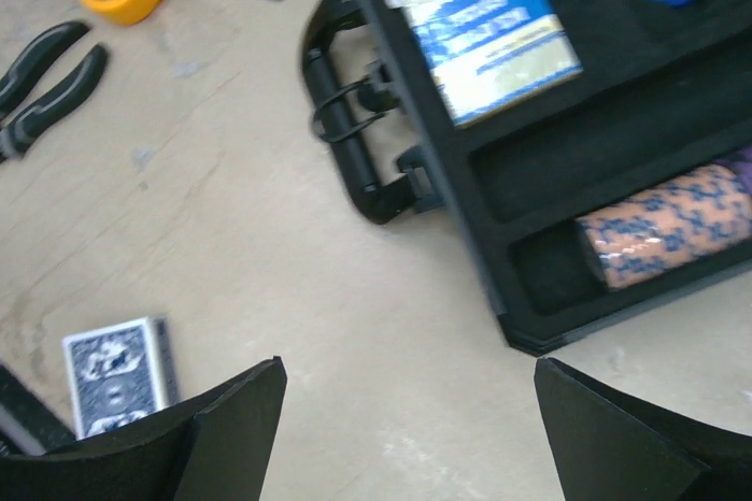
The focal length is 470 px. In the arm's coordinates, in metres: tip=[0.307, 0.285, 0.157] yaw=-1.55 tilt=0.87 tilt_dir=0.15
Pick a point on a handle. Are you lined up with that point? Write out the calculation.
Handle: at (52, 43)
Spot straight below the gripper: (447, 334)
Offset right in the picture ≈ -0.285 m
Offset up in the picture ≈ 0.211 m
Picture right, in the arm's axes = (cos(yaw), sin(yaw)) = (cos(-1.55), sin(-1.55)) = (0.021, -1.000)
Picture up, in the arm's axes = (-sin(yaw), cos(yaw)) = (1.000, 0.021)
Move = offset right × picture right + offset up × picture up = -0.285 × (0.021, -1.000) + 0.211 × (1.000, 0.021) = (0.205, 0.289) m
Target = tip + move = (0.307, 0.285) + (0.205, 0.289) = (0.512, 0.574) m
Distance to move = √(0.205² + 0.289²) = 0.354 m
Lined up (within 0.02 m)? 0.354 ≥ 0.02, so no
